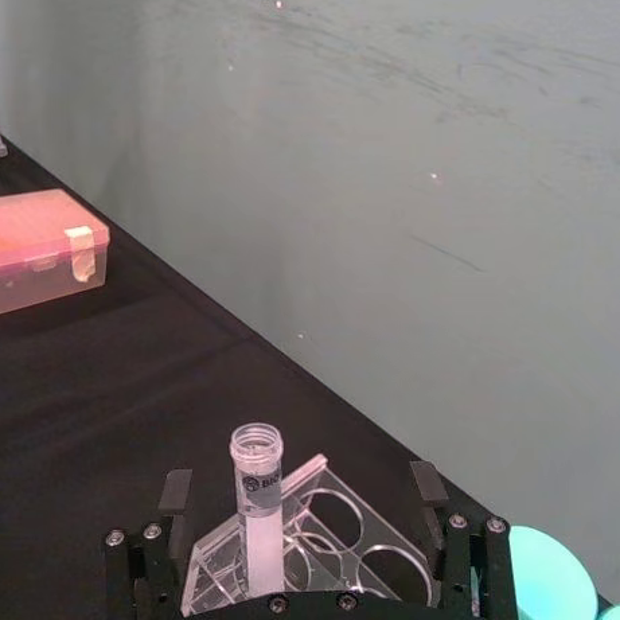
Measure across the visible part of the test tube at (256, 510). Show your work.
Real size ≈ 1.5 cm
Endpoints: (238, 511), (281, 510)
Size in the image = sqrt((281 - 238)^2 + (511 - 510)^2) = 43 px
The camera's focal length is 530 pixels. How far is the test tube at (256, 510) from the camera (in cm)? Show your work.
Distance = focal length * real size / size in the image = 530 * 1.5 / 43 = 18.5 cm
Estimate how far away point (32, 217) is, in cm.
41.1
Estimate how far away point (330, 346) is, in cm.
87.2
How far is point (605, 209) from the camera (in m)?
0.54
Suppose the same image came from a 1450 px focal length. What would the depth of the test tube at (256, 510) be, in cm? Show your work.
Distance = focal length * real size / size in the image = 1450 * 1.5 / 43 = 50.6 cm
